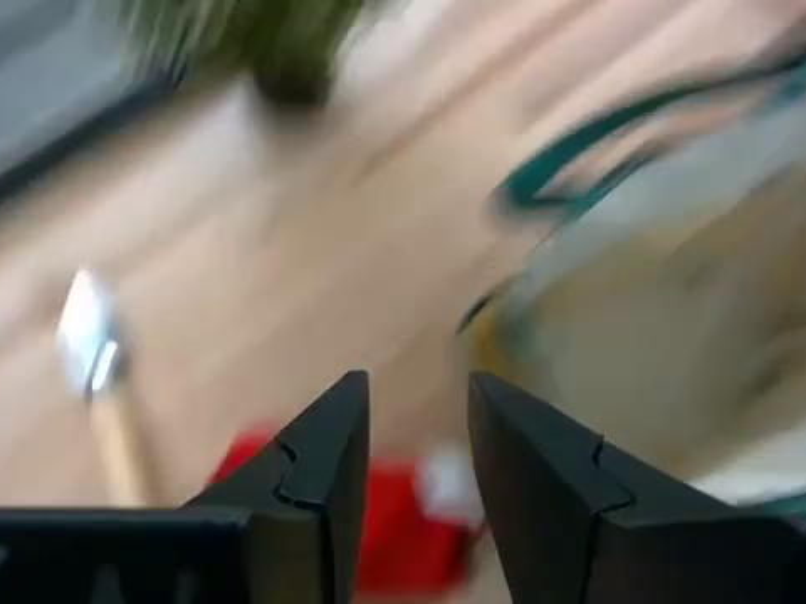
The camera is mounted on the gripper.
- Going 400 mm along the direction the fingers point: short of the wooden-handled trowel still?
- no
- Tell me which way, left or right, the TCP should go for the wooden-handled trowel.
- left
